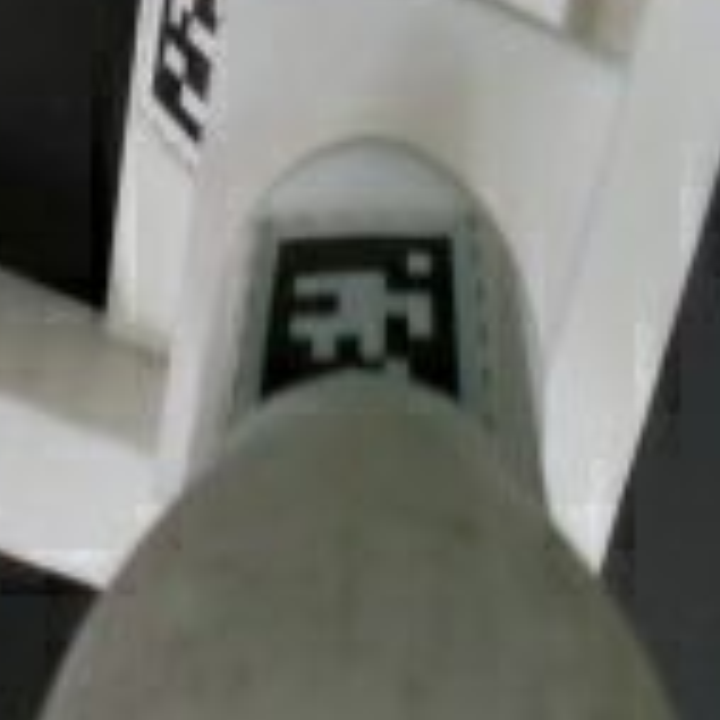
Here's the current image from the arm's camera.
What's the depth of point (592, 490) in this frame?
184 mm

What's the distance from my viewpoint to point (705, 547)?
227 mm

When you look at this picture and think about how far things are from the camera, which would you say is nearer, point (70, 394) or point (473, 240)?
point (473, 240)

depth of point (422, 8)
122 mm

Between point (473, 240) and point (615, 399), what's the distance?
82 mm

